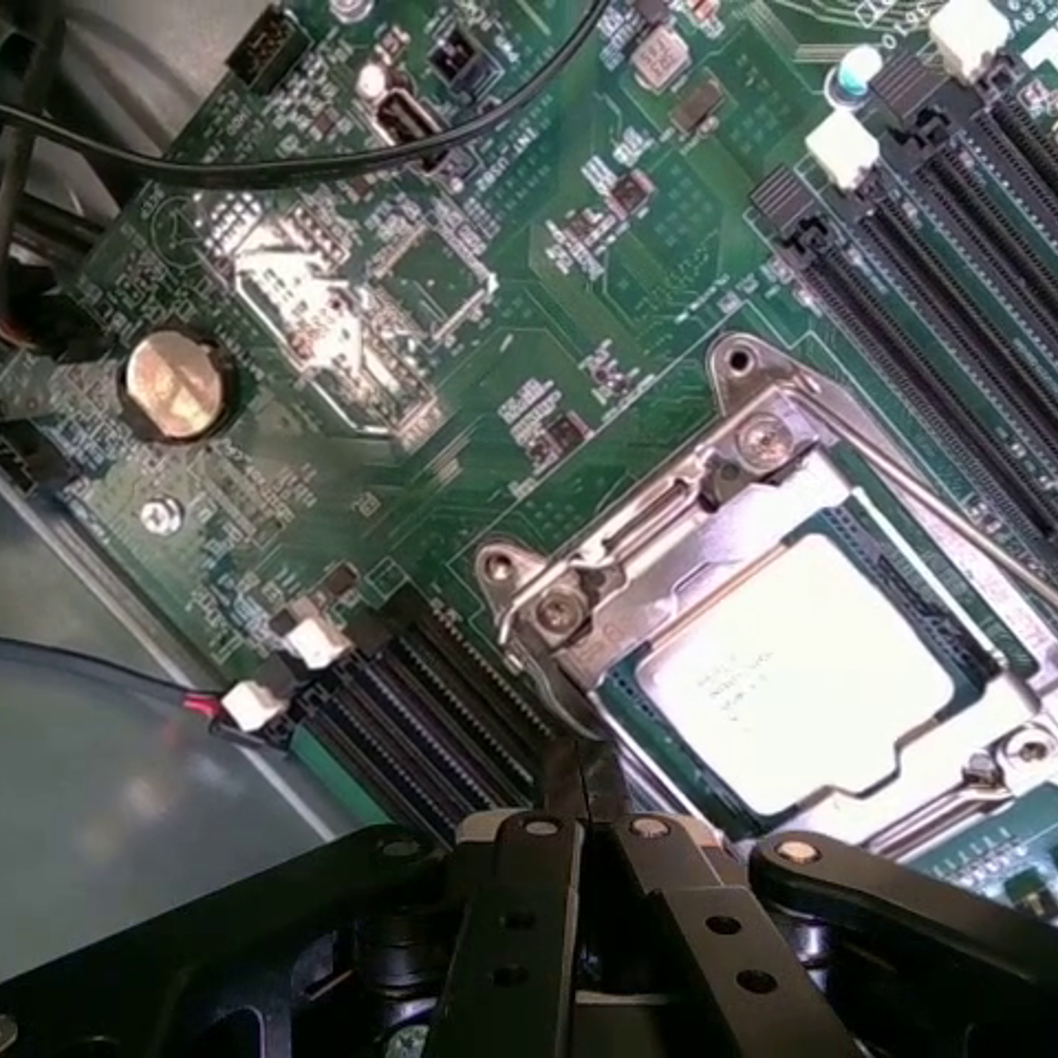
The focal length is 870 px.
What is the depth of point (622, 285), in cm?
14.8
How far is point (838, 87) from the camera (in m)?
0.134
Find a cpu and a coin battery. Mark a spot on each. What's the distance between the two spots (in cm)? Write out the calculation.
Cpu: pixel (796, 675), depth: about 15.1 cm
Coin battery: pixel (173, 386), depth: about 16.4 cm
Difference in the image plane: about 12.6 cm
Depth difference = 16.4 - 15.1 = 1.3 cm
Distance = sqrt(difference in the image plane^2 + depth difference^2) = sqrt(12.6^2 + 1.3^2) = 12.7 cm
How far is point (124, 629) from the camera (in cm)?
17.7
